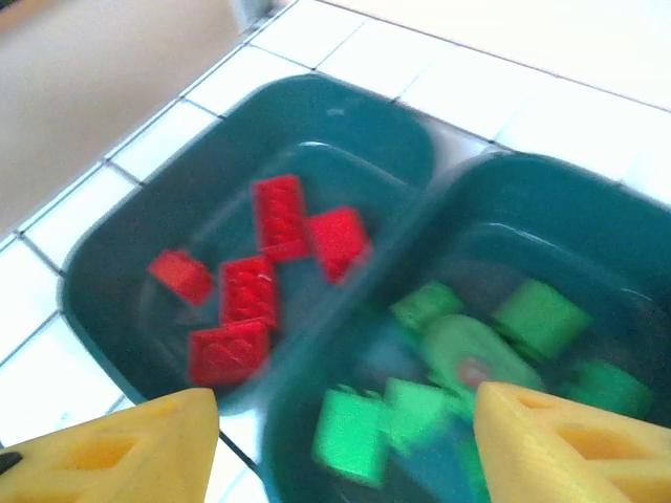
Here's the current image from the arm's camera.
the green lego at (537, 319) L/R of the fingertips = right
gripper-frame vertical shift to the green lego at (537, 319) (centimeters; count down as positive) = 7.3
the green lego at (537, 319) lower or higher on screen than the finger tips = higher
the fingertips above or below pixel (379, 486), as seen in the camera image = above
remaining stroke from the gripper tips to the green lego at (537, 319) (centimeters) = 13.9
